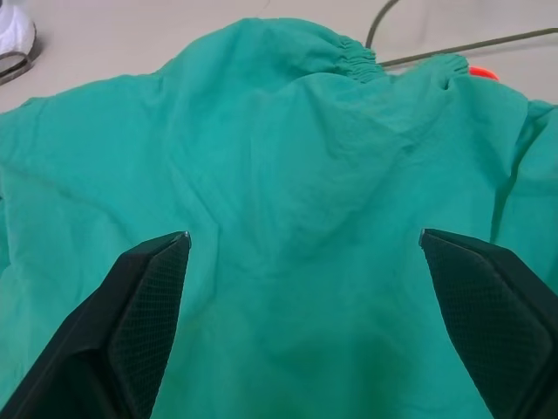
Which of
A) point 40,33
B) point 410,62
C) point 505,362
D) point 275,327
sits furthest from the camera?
point 40,33

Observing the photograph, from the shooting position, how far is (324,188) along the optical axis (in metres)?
0.181

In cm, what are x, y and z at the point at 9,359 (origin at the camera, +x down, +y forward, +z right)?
(6.9, 15.8, -12.6)

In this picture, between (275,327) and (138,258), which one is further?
(275,327)

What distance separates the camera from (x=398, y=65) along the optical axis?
28.1 cm

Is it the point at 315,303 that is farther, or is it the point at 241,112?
the point at 241,112

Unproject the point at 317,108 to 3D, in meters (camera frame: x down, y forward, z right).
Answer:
(-0.062, 0.207, 0.023)

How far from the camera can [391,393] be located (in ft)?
0.449

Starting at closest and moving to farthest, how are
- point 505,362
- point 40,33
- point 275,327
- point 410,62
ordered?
point 505,362 < point 275,327 < point 410,62 < point 40,33

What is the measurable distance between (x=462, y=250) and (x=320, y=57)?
20.0cm

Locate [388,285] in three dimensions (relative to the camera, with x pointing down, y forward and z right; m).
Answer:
(0.034, 0.160, 0.051)

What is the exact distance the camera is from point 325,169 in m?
0.185

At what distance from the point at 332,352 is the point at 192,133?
15.9 centimetres

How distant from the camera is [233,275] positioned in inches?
6.77

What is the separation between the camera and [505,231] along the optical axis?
0.168m

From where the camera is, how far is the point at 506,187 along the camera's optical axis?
0.174 meters

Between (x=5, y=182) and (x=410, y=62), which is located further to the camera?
(x=410, y=62)

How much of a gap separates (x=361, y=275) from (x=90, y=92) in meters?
0.236

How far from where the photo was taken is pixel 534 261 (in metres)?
0.157

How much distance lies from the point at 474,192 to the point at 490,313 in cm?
12.3

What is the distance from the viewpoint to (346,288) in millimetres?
161

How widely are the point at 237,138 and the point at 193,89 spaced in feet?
0.192

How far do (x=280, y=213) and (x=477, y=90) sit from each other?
122mm
